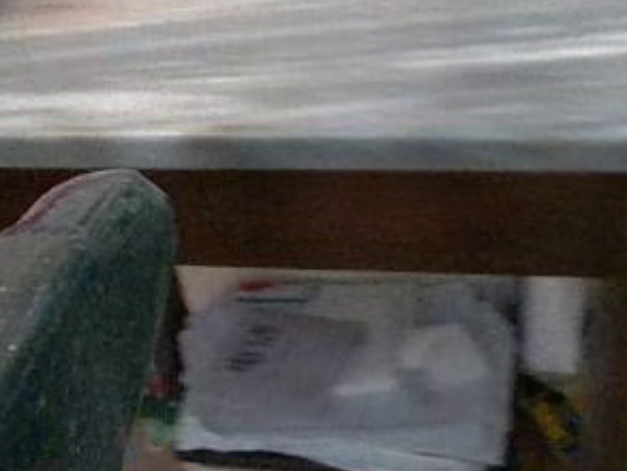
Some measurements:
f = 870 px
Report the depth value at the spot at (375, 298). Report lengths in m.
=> 0.935 meters
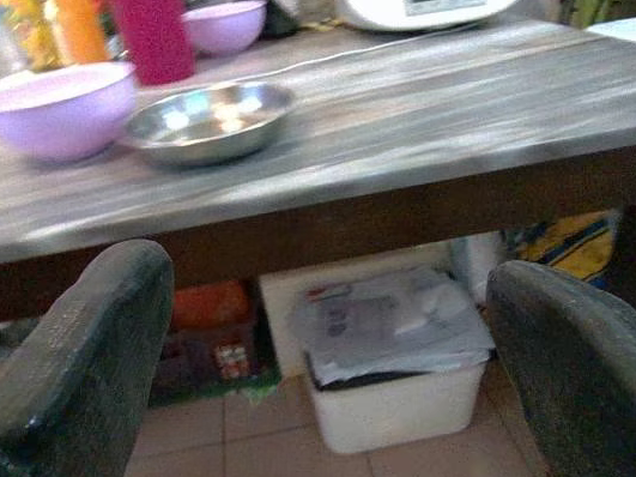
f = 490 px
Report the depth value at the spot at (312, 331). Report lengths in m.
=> 0.872 meters
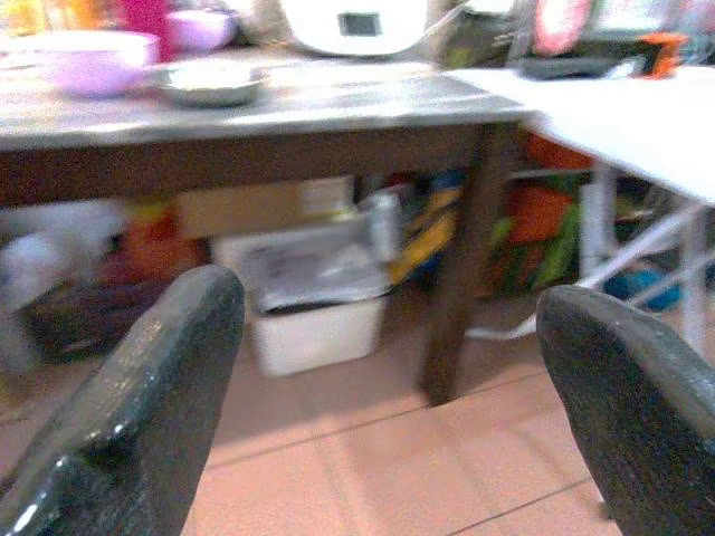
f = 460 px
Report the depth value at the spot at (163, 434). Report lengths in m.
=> 0.063 meters
